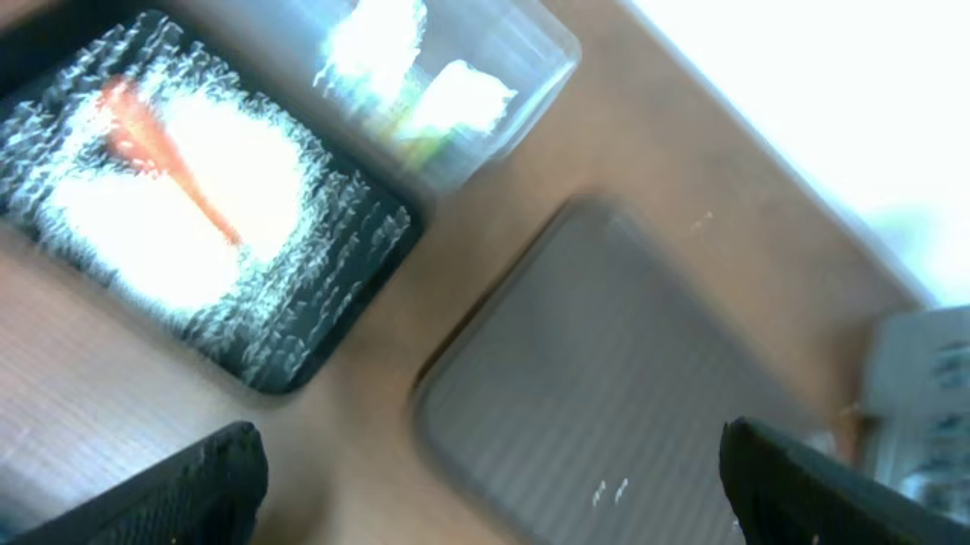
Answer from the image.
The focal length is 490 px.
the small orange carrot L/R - Left.
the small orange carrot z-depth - 13 inches.
